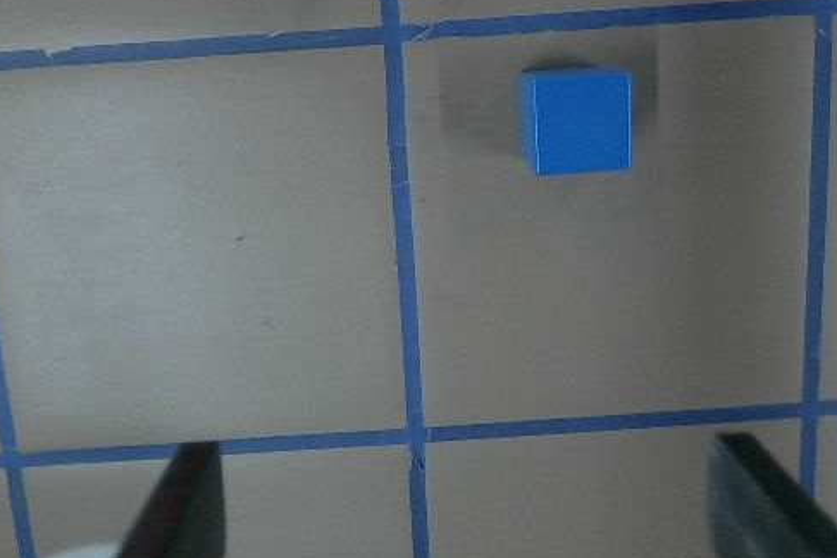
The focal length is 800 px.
For a 3 centimeters opening, is the blue block at x=576, y=111 narrow enough?
Answer:
no
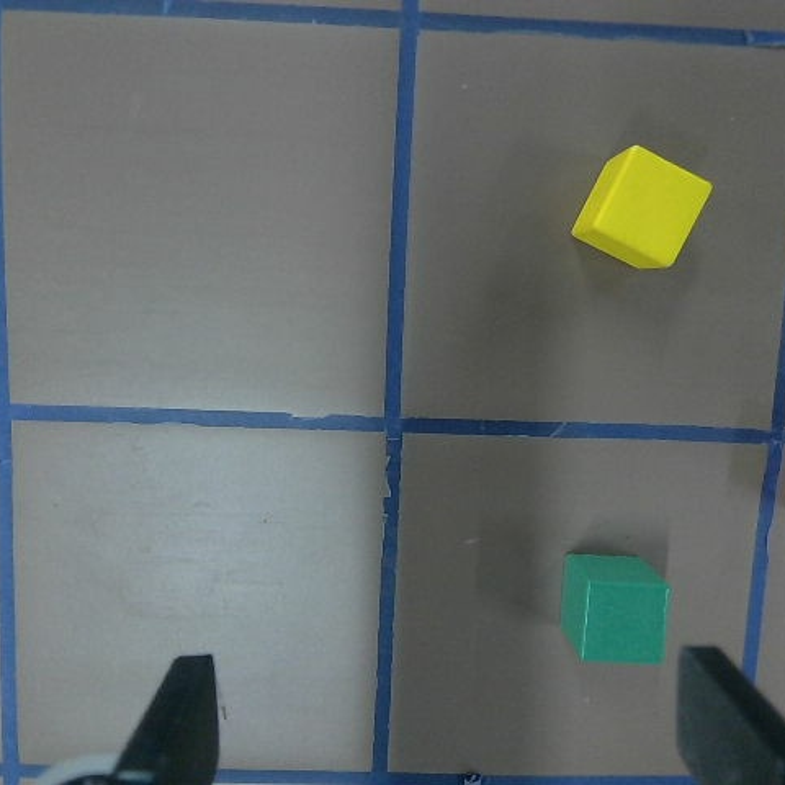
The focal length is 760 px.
For a 11 centimeters opening, is the green block at x=615, y=597 narrow enough?
Answer:
yes
